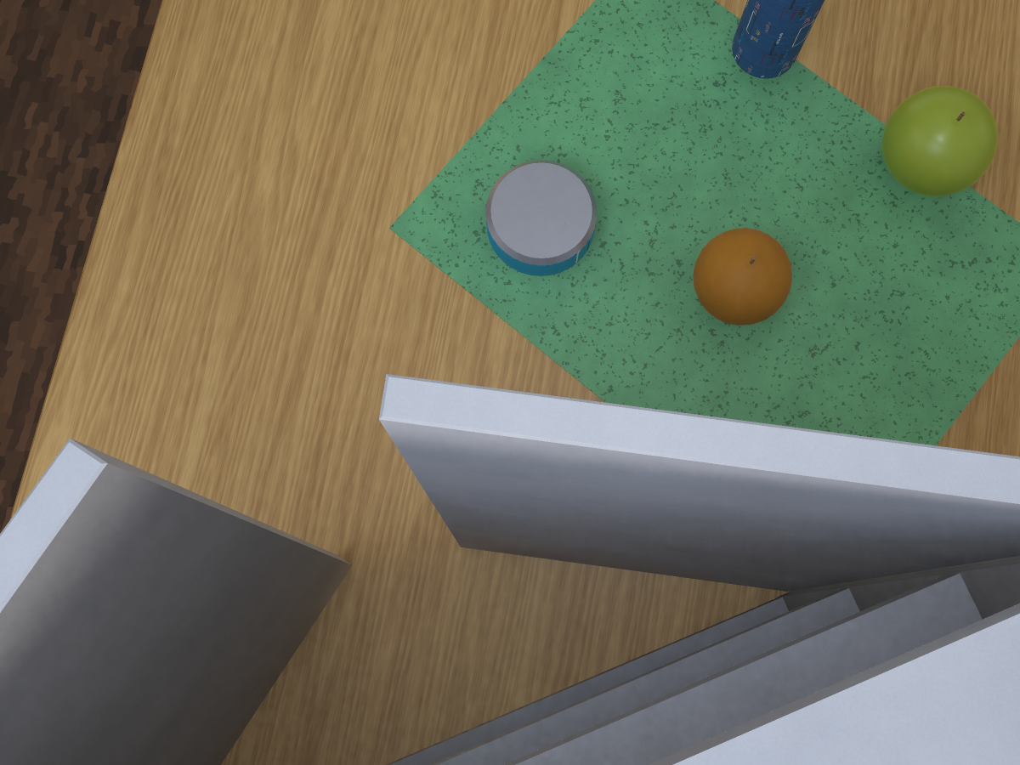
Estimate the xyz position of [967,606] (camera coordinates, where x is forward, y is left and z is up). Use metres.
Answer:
(0.486, -0.196, -0.096)

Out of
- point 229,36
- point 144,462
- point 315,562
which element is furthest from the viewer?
point 229,36

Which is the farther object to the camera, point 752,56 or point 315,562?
point 752,56

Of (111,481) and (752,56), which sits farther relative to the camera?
(752,56)

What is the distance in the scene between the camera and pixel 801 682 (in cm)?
48.0

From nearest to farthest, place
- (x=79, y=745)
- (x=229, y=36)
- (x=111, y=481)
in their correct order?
(x=111, y=481)
(x=79, y=745)
(x=229, y=36)

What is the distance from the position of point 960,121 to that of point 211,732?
670mm

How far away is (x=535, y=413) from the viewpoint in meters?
0.34

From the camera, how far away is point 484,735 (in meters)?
0.80

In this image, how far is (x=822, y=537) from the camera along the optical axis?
0.48 meters

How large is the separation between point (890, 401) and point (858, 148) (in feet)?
0.68

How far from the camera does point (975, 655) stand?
320mm

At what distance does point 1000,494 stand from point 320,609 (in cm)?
57.7

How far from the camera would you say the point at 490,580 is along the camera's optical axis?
83.6cm

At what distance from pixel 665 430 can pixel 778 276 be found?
1.692 ft

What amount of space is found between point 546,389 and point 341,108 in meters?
0.29

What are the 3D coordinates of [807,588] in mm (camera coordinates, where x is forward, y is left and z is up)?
(787, -206, -143)

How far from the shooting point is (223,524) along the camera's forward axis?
0.48m

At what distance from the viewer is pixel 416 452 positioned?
0.39 m

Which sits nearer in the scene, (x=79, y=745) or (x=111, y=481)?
(x=111, y=481)

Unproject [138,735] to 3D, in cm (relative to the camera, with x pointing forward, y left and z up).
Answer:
(54.9, 18.0, -17.1)

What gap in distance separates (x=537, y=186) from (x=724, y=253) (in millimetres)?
152

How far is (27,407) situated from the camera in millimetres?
1597
